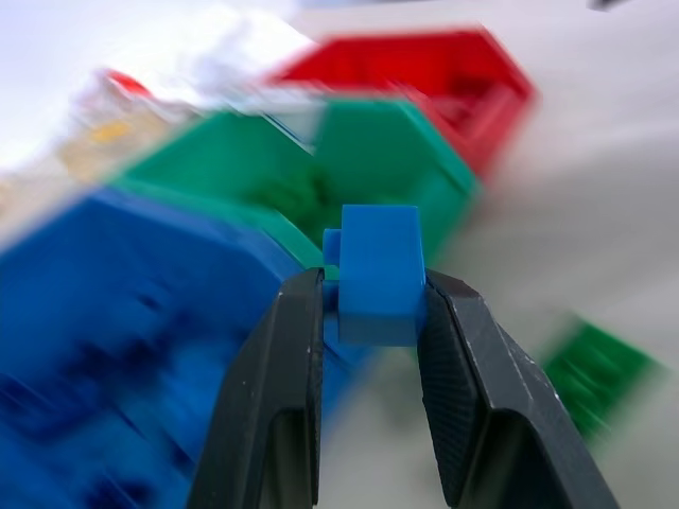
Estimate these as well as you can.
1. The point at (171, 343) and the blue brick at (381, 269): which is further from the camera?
the point at (171, 343)
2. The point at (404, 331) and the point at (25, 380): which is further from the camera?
the point at (25, 380)
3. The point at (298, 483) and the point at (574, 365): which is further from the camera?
the point at (574, 365)
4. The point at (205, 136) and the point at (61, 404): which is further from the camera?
the point at (205, 136)
